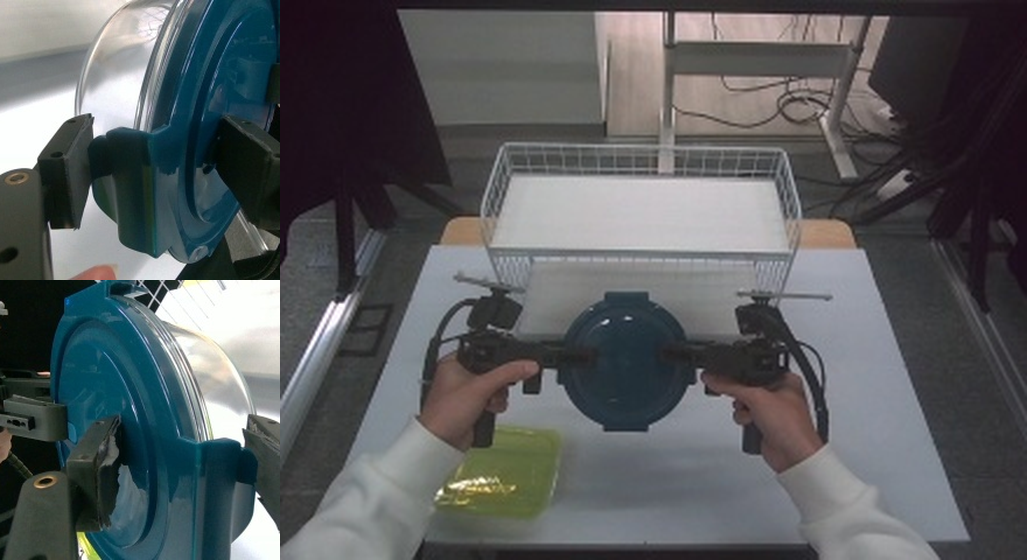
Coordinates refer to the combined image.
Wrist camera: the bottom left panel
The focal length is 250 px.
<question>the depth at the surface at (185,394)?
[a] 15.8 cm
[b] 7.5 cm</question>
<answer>b</answer>
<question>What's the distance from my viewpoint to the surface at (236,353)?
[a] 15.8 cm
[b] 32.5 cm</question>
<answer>b</answer>
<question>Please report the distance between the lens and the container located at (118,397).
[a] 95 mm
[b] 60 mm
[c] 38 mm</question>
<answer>a</answer>
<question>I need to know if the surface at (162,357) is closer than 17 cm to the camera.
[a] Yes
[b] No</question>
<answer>a</answer>
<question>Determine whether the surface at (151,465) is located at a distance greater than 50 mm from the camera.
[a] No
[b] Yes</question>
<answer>b</answer>
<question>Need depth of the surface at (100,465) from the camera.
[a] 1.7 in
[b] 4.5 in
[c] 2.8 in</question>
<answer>c</answer>
